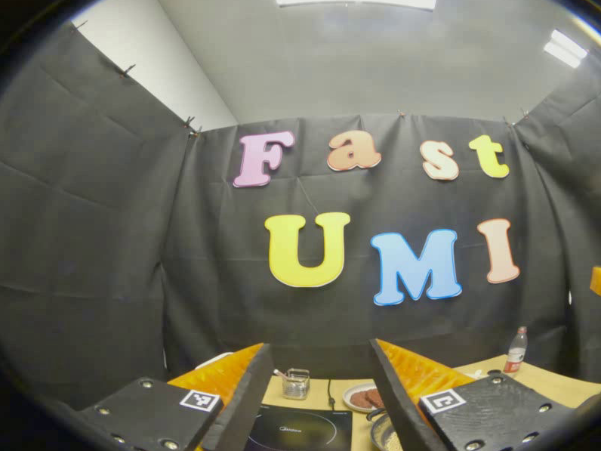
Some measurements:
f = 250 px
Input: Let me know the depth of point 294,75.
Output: 213 cm
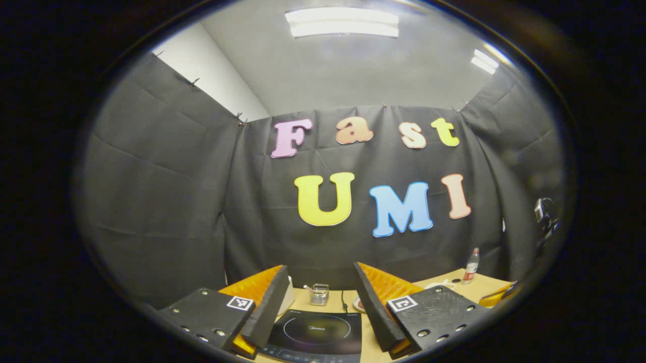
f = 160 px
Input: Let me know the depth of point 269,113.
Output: 267 cm
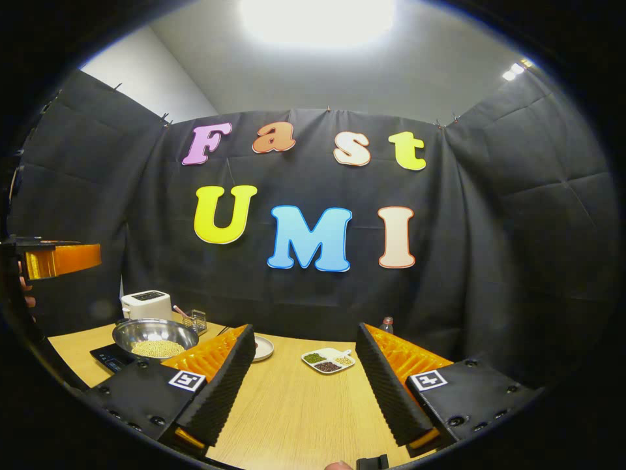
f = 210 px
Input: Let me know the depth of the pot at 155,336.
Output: 45 cm
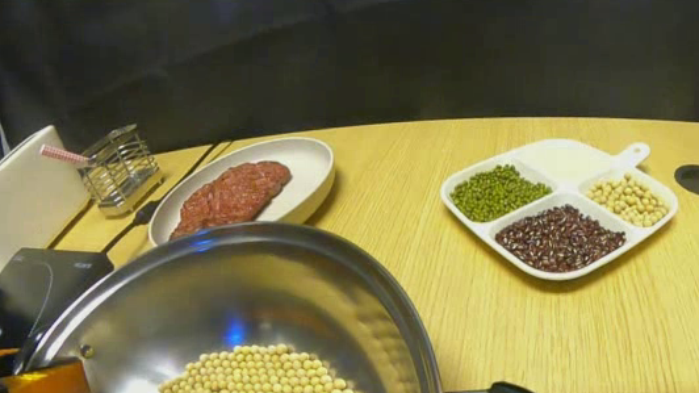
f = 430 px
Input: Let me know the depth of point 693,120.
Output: 40 cm
